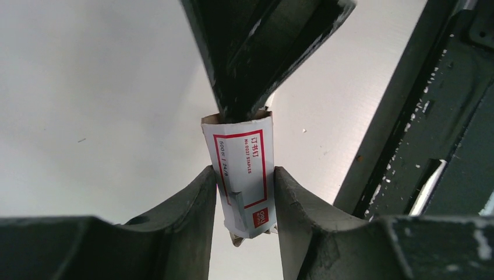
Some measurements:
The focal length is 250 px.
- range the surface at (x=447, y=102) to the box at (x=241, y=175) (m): 0.297
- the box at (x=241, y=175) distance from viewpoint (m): 0.129
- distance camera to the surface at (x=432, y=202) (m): 0.303
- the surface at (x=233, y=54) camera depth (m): 0.110
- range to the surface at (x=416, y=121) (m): 0.301
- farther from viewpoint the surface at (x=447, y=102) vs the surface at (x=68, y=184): surface at (x=68, y=184)
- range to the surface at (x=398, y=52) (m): 0.299
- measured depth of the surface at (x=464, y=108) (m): 0.292
